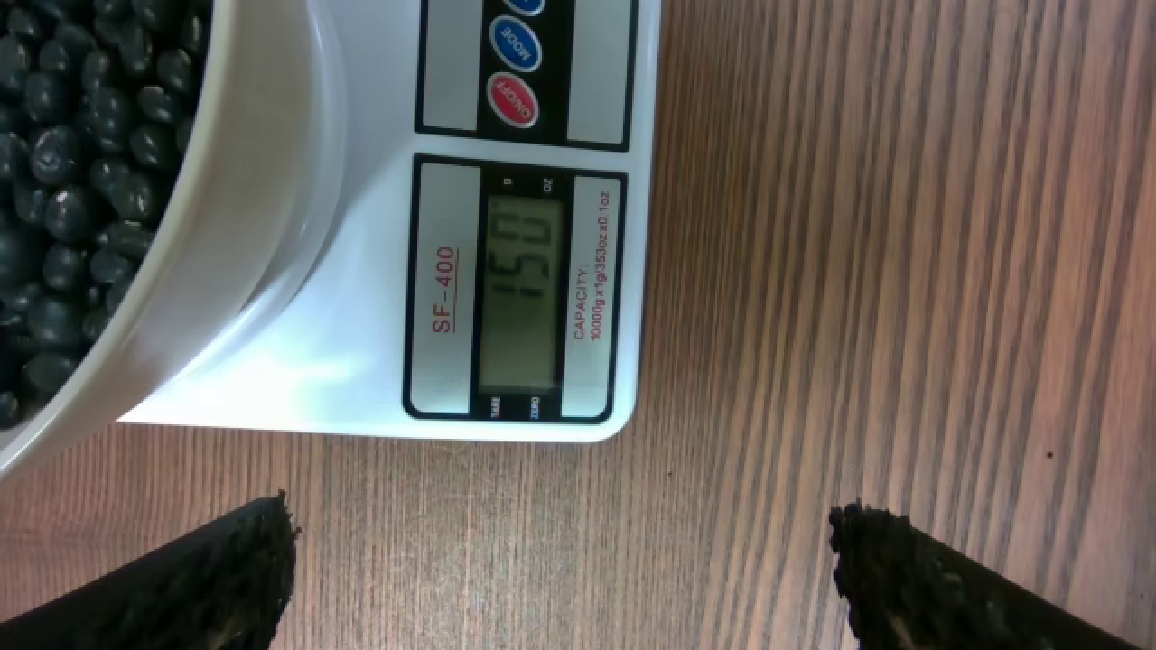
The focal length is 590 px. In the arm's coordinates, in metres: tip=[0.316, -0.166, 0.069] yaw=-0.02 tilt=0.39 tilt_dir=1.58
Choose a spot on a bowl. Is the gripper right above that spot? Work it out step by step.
Bowl: pixel (255, 217)
Where the gripper would land: (579, 435)
Gap right in the picture ≈ -0.050 m
Gap up in the picture ≈ 0.050 m
Picture right, in the arm's axes = (cos(yaw), sin(yaw)) = (cos(-0.02), sin(-0.02)) = (1.000, -0.020)
Picture up, in the arm's axes = (-sin(yaw), cos(yaw)) = (0.020, 1.000)
Move = gap right · picture right + gap up · picture up = -0.050 · (1.000, -0.020) + 0.050 · (0.020, 1.000) = (-0.049, 0.051) m
Target = tip + move = (0.316, -0.166) + (-0.049, 0.051) = (0.267, -0.115) m
Distance to move = √((-0.049)² + 0.051²) = 0.071 m
Lined up (within 0.02 m)? 0.071 ≥ 0.02, so no
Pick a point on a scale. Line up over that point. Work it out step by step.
Scale: pixel (363, 343)
Where the gripper would land: (579, 435)
Gap right in the picture ≈ -0.056 m
Gap up in the picture ≈ 0.025 m
Picture right, in the arm's axes = (cos(yaw), sin(yaw)) = (cos(-0.02), sin(-0.02)) = (1.000, -0.020)
Picture up, in the arm's axes = (-sin(yaw), cos(yaw)) = (0.020, 1.000)
Move = gap right · picture right + gap up · picture up = -0.056 · (1.000, -0.020) + 0.025 · (0.020, 1.000) = (-0.056, 0.026) m
Target = tip + move = (0.316, -0.166) + (-0.056, 0.026) = (0.260, -0.140) m
Distance to move = √((-0.056)² + 0.026²) = 0.062 m
Lined up already (within 0.02 m)? 0.062 ≥ 0.02, so no
